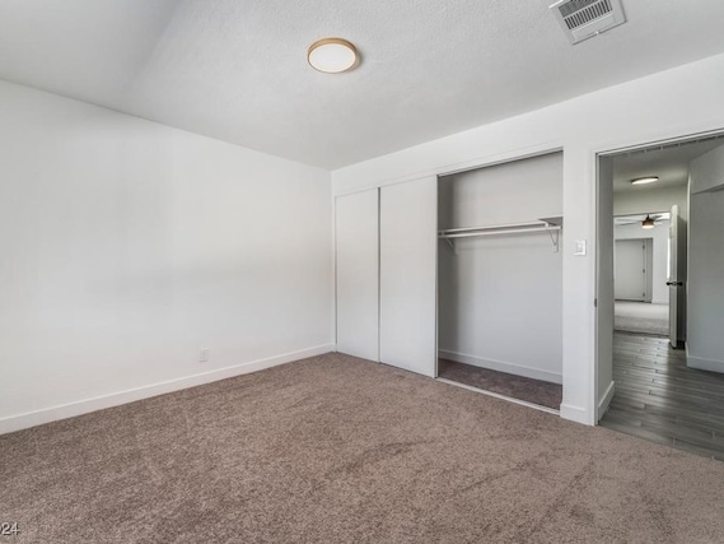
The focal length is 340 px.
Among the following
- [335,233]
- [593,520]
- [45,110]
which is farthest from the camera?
[335,233]

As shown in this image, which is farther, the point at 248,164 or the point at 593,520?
the point at 248,164

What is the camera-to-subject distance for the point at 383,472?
2.03m

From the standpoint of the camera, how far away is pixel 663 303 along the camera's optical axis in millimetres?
10667

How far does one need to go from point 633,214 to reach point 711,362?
3.00m

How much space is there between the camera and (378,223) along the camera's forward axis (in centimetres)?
421

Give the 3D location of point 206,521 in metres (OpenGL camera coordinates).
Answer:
(-0.75, -1.19, -1.62)

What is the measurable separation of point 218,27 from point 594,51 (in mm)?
2210

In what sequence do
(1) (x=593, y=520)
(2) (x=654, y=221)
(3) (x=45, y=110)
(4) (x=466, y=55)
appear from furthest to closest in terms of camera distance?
(2) (x=654, y=221) → (3) (x=45, y=110) → (4) (x=466, y=55) → (1) (x=593, y=520)

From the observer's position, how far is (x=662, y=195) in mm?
5981

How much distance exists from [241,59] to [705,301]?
5.46m

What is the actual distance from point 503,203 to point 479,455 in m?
2.74

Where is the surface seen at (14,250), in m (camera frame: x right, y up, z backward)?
(-2.53, 0.16, -2.42)

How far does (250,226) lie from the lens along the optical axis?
3.83 metres

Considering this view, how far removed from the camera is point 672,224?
5.40 m

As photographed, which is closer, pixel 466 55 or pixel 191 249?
pixel 466 55

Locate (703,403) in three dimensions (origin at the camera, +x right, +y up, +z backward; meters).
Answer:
(2.99, -1.15, -3.09)

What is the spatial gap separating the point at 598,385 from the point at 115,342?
13.1 ft

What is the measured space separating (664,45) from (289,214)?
3.50 m

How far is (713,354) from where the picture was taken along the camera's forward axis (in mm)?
4045

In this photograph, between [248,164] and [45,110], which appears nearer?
[45,110]

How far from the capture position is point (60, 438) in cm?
234

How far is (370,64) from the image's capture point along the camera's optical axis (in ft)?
7.23
